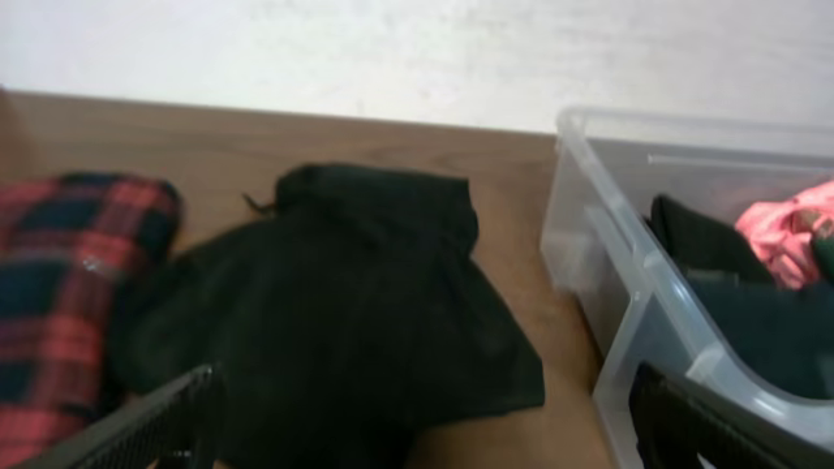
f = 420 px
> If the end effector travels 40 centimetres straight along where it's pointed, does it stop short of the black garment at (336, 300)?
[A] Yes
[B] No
B
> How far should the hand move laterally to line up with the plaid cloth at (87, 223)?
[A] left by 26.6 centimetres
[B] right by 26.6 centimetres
A
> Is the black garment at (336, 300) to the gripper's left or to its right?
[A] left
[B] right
A
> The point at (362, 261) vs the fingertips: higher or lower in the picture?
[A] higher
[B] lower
A
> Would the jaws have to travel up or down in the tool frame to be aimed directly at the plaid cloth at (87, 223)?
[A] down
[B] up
A
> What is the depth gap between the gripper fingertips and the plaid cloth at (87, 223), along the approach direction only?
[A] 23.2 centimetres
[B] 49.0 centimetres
A
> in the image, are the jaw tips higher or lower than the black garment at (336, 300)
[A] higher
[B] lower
B
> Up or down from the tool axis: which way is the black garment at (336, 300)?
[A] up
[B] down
B
